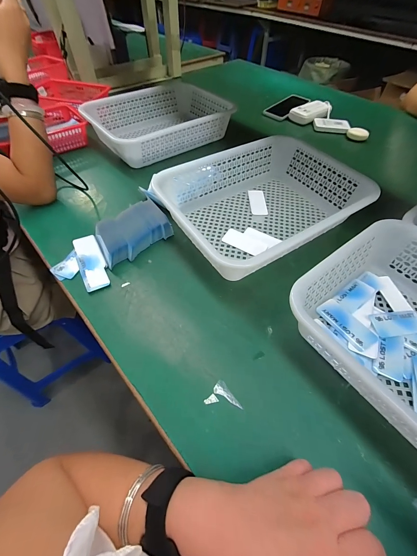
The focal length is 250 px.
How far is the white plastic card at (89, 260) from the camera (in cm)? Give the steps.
Endpoints: (84, 236), (99, 289)
Real size ≈ 9.3 cm
Size in pixels = sqrt((99 - 84)^2 + (289 - 236)^2) = 55 px
Depth = focal length * real size / size in pixels = 250 * 9.3 / 55 = 42.3 cm
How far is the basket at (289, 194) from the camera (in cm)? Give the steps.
Endpoints: (211, 265), (370, 178)
Real size ≈ 34.5 cm
Size in pixels = sqrt((370 - 211)^2 + (265 - 178)^2) = 181 px
Depth = focal length * real size / size in pixels = 250 * 34.5 / 181 = 47.7 cm
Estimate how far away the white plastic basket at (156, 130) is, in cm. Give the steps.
Endpoints: (99, 139), (234, 105)
Real size ≈ 38.3 cm
Size in pixels = sqrt((234 - 99)^2 + (139 - 105)^2) = 139 px
Depth = focal length * real size / size in pixels = 250 * 38.3 / 139 = 68.9 cm
